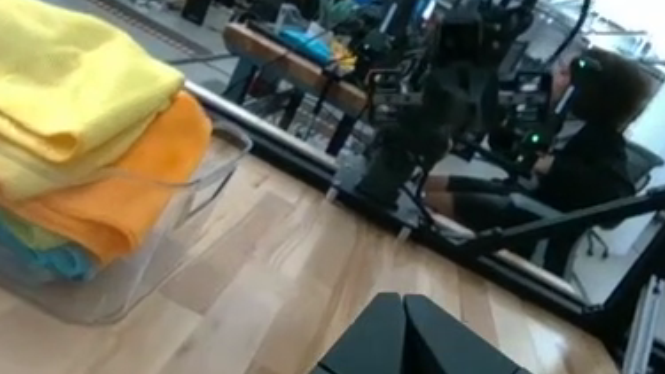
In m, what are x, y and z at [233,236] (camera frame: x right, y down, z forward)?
(-0.092, 0.047, 0.542)

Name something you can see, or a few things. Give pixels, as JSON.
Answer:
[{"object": "clear plastic box", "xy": [133, 284]}]

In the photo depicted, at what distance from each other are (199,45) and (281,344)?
498.5 centimetres

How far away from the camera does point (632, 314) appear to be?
0.743 meters

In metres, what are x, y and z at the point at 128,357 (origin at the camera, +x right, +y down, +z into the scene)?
(-0.121, 0.101, 0.340)

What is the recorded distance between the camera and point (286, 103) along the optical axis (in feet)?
8.352

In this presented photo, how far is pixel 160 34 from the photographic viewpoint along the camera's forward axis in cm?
501.9

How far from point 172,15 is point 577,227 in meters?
5.254

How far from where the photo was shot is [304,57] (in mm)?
2017

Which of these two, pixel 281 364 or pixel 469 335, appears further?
pixel 281 364

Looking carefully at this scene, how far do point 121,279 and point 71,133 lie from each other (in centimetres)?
11.2

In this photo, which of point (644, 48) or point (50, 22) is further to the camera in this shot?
point (644, 48)

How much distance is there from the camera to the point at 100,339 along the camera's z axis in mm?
342

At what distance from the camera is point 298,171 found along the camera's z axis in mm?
784

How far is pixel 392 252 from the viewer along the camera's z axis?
2.309 ft

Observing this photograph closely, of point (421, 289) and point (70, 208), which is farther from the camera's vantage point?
point (421, 289)

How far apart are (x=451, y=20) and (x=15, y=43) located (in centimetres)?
42.0

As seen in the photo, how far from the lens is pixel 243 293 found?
1.515 ft
